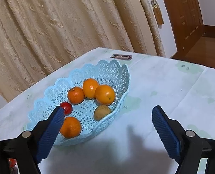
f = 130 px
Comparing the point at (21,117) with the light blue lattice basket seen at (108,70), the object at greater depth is the point at (21,117).
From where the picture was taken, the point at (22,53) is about 640mm away.
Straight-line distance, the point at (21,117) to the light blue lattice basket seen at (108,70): 327mm.
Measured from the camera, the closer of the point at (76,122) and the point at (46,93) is the point at (76,122).
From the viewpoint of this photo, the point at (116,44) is 865mm away.
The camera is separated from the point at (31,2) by 546mm.
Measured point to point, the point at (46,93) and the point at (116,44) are 689mm apart.
